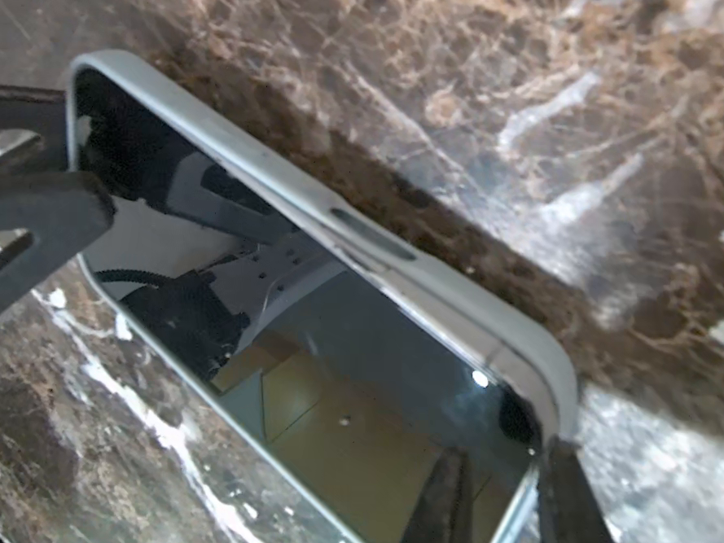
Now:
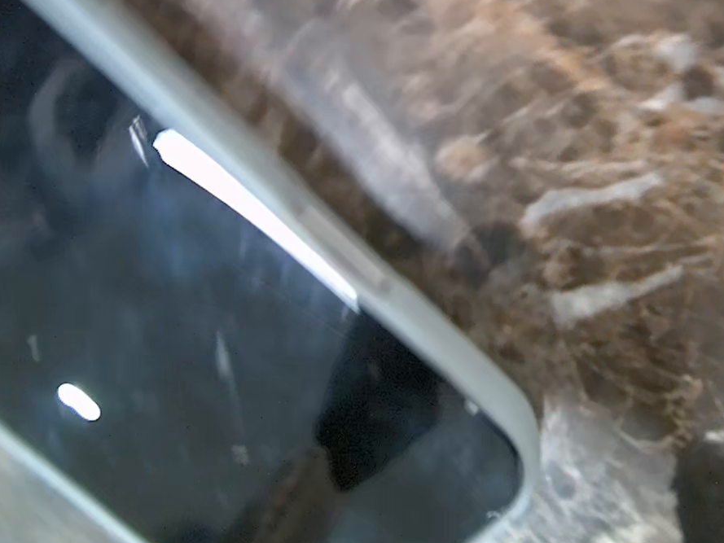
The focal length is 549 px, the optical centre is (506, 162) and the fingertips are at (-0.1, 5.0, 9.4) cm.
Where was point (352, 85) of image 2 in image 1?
[358, 79]
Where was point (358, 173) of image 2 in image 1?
[376, 147]
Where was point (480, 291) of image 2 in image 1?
[483, 219]
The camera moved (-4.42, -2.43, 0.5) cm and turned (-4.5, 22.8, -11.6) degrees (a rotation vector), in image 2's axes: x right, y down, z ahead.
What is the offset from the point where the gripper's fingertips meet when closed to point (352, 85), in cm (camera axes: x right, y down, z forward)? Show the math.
Same point in image 1: (358, 79)
Lens distortion: small
With the camera's turn undone = (358, 79) rotated by (4.5, -22.8, 11.6) degrees = (106, -50)
Parallax in x = 106 - 352 = -246 px
Pixels from centre = 106 - 506 = -400 px
Depth = (focal length · move right - pixels from centre · move ahead) / parallax = (549 · (-4.42) - (-400) · 0.5) / (-246) = (-2426.58 - (-200)) / (-246) = -2226.58 / (-246) = 9.1 cm
Right of the camera = (x - centre x) · depth / focal length = (352 - 506) · 9.1 / 549 = -2.6 cm
Down from the camera = (y - centre y) · depth / focal length = (85 - 162) · 9.1 / 549 = -1.3 cm
Offset = (right, down, depth) - fingertips = (-2.6, -1.3, 9.1) - (-0.1, 5.0, 9.4) = (-2.5, -6.3, -0.3) cm
Would the fingertips close on that exact spot? no
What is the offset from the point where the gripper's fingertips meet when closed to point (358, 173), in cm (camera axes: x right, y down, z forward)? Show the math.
Same point in image 1: (376, 147)
Lens distortion: small
With the camera's turn undone = (376, 147) rotated by (4.5, -22.8, 11.6) degrees = (117, 39)
Parallax in x = 117 - 358 = -241 px
Pixels from centre = 117 - 506 = -389 px
Depth = (focal length · move right - pixels from centre · move ahead) / parallax = (549 · (-4.42) - (-389) · 0.5) / (-241) = (-2426.58 - (-194.5)) / (-241) = -2232.08 / (-241) = 9.3 cm
Right of the camera = (x - centre x) · depth / focal length = (358 - 506) · 9.3 / 549 = -2.5 cm
Down from the camera = (y - centre y) · depth / focal length = (173 - 162) · 9.3 / 549 = 0.2 cm
Offset = (right, down, depth) - fingertips = (-2.5, 0.2, 9.3) - (-0.1, 5.0, 9.4) = (-2.4, -4.8, -0.1) cm
Would the fingertips close on that exact spot? no
